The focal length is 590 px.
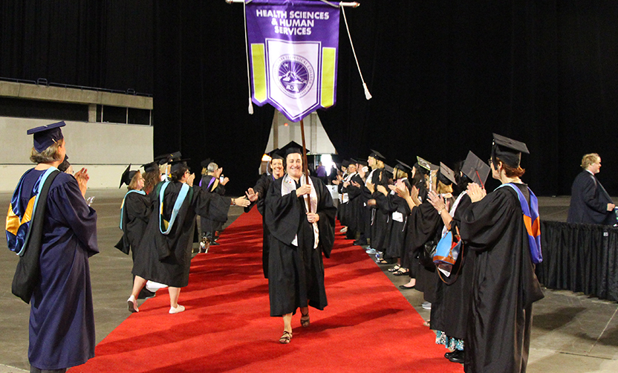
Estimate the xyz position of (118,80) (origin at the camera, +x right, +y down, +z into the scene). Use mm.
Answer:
(-10174, -5650, 30706)

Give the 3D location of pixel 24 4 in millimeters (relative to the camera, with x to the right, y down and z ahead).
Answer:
(-13657, -8707, 27262)

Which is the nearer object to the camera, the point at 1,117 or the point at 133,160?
the point at 1,117

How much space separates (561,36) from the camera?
1771 cm

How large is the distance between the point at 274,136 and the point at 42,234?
67.6 feet

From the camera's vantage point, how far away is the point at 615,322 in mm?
5496

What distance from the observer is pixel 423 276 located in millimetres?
5644

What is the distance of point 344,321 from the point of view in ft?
18.4

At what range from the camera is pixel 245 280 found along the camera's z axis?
758cm

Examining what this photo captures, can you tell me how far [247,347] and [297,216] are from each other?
1.14 metres

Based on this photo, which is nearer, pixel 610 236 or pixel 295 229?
pixel 295 229

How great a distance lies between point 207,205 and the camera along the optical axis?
573 cm

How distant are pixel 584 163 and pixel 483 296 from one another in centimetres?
441

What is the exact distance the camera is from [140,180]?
22.7 feet

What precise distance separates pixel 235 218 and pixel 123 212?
30.0ft

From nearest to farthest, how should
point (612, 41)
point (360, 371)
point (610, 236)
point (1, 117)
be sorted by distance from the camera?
point (360, 371) → point (610, 236) → point (612, 41) → point (1, 117)

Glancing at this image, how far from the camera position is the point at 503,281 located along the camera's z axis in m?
3.58

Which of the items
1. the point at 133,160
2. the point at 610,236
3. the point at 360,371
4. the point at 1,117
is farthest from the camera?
the point at 133,160

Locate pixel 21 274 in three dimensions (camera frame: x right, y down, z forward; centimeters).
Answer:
(-163, 50, 325)

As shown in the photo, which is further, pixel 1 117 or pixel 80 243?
pixel 1 117

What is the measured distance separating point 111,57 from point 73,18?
8.83ft

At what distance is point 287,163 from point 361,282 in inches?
112

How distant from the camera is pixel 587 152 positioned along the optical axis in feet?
57.0
